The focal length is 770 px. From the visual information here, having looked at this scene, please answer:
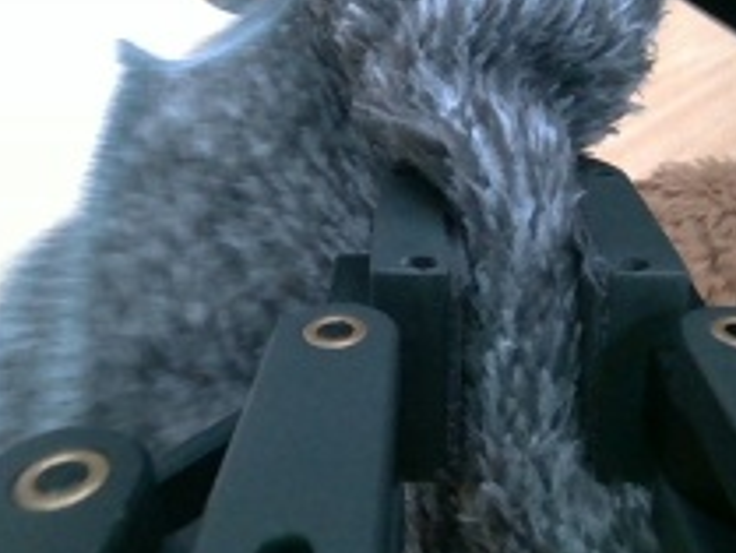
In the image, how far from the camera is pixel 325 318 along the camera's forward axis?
0.263 feet

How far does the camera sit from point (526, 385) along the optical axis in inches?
3.37

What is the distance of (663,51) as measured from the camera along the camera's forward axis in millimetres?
450

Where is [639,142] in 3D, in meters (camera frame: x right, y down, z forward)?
(0.146, -0.072, 0.396)

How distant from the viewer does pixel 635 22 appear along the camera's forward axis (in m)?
0.100

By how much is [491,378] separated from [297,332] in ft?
0.076

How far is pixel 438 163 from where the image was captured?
3.86 inches

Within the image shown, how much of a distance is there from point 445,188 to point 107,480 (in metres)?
0.053

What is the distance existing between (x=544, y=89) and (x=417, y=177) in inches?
0.82

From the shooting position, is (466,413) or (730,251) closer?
(466,413)

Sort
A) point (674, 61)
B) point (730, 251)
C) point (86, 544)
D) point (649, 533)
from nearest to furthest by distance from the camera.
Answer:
point (86, 544) → point (649, 533) → point (730, 251) → point (674, 61)

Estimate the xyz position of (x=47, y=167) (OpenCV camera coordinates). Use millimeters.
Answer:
(-137, -47, 342)

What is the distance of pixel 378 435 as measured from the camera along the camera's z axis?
0.064 m

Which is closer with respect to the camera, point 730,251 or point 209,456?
point 209,456

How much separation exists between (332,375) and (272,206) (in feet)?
0.197

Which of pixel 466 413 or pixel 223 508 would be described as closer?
pixel 223 508

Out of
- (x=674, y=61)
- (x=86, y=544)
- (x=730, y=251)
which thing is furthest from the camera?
(x=674, y=61)

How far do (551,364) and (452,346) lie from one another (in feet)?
0.038

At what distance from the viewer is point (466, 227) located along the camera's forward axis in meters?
0.093

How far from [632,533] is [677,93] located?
401 millimetres

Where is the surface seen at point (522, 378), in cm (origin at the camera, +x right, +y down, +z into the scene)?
(1.8, 1.1, 8.6)

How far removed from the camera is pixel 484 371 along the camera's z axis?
8.7 centimetres

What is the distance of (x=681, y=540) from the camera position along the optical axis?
7.1cm
